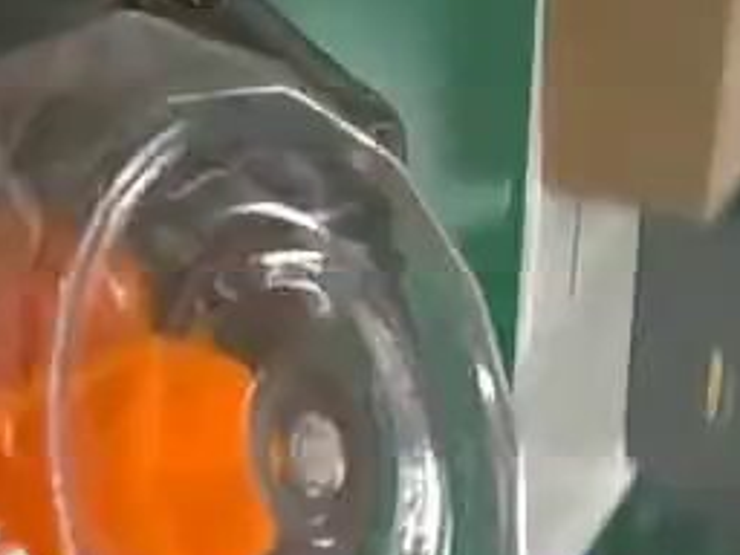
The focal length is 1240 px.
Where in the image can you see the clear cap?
[186,481]

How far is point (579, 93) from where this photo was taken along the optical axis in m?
0.807

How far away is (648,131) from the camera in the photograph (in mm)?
797

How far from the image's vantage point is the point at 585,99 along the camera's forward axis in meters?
0.805

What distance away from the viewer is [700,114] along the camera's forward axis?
0.778 meters

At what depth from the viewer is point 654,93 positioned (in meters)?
0.786
